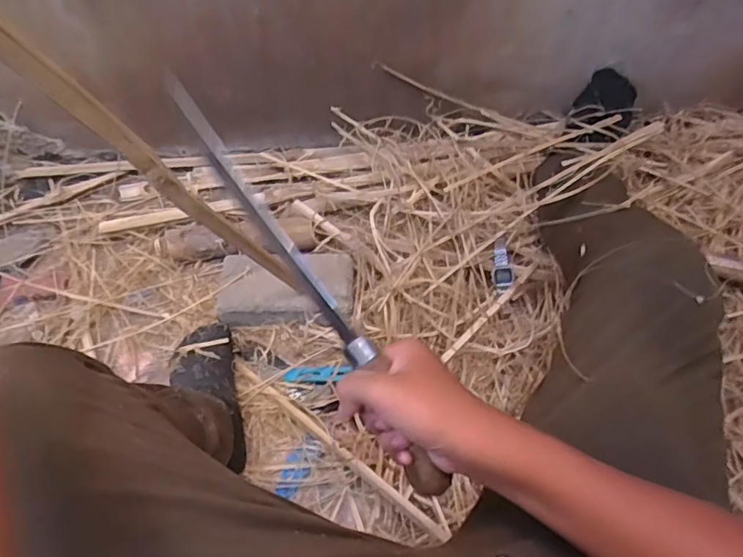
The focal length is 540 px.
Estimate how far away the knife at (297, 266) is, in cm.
41.3
